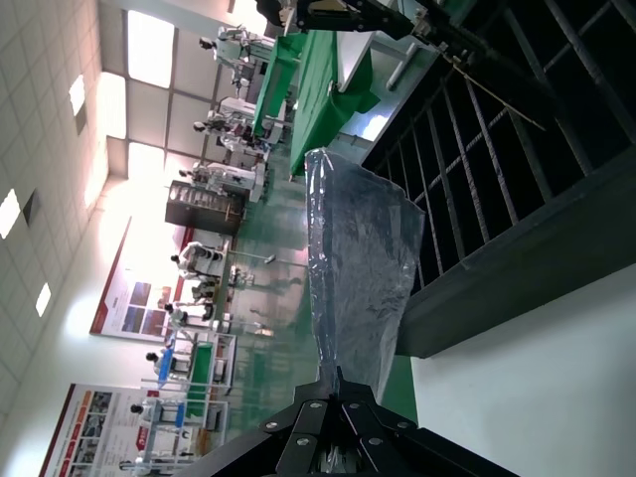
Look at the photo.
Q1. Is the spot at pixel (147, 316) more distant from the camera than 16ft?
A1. Yes

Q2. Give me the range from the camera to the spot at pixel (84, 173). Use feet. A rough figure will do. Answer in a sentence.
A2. In camera coordinates, the spot at pixel (84, 173) has a depth of 23ft.

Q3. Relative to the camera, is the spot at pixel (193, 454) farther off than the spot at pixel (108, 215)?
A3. No

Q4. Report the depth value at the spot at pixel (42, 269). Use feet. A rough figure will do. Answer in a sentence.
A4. The depth of the spot at pixel (42, 269) is 20ft.

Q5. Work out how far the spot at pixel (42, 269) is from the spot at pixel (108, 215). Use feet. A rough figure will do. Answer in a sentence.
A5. The Euclidean distance from the spot at pixel (42, 269) to the spot at pixel (108, 215) measures 7ft.

